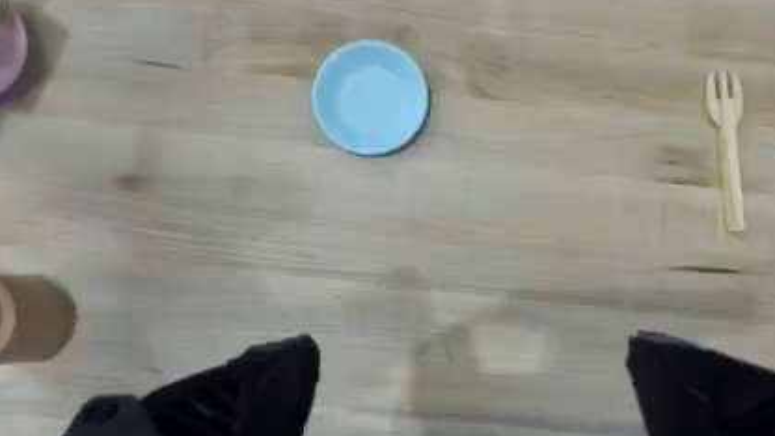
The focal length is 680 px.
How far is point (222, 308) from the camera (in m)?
0.466
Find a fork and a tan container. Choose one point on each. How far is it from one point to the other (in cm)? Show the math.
Fork: at (725, 146), depth ≈ 47.8 cm
Tan container: at (0, 315), depth ≈ 44.0 cm
Offset in the image plane ≈ 49.7 cm
Depth offset = 47.8 - 44.0 = 3.8 cm
Total distance = √(offset in the image plane² + depth offset²) = √(49.7² + 3.8²) = 49.8 cm
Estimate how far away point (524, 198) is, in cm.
47.6
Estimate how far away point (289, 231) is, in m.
0.470
